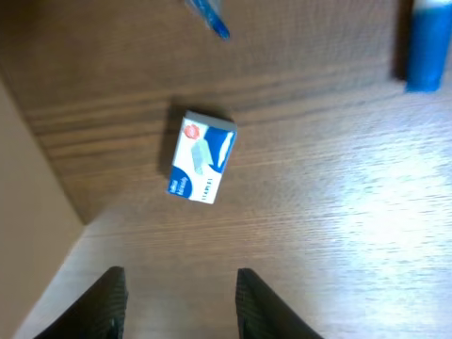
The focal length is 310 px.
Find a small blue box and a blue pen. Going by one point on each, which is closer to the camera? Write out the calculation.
Small blue box: at (208, 133), depth ~ 16.9 cm
Blue pen: at (427, 40), depth ~ 13.7 cm
Compare the depths: 13.7 < 16.9
Closer to the camera: blue pen
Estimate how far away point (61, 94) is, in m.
0.189
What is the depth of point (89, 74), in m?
0.180
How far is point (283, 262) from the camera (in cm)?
22.5
